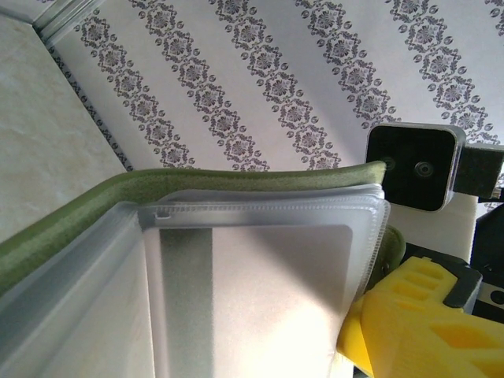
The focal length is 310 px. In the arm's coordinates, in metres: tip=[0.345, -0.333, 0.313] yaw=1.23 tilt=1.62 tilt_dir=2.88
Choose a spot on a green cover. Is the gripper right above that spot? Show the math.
Green cover: pixel (24, 252)
Where the gripper would land: (249, 304)
Offset right in the image ≈ -0.052 m
Offset up in the image ≈ -0.028 m (measured parallel to the ground, though from here the point appears above the landing spot)
Image right, in the arm's axes = (cos(yaw), sin(yaw)) = (cos(1.23), sin(1.23)) = (0.334, 0.942)
Image up, in the arm's axes = (-sin(yaw), cos(yaw)) = (-0.942, 0.334)
Move = offset right × image right + offset up × image up = -0.052 × (0.334, 0.942) + (-0.028) × (-0.942, 0.334) = (0.009, -0.058) m
New position = tip + move = (0.345, -0.333) + (0.009, -0.058) = (0.354, -0.391) m
Length of the move = √(0.009² + (-0.058)²) = 0.059 m
Lined up (within 0.02 m)? 0.059 ≥ 0.02, so no
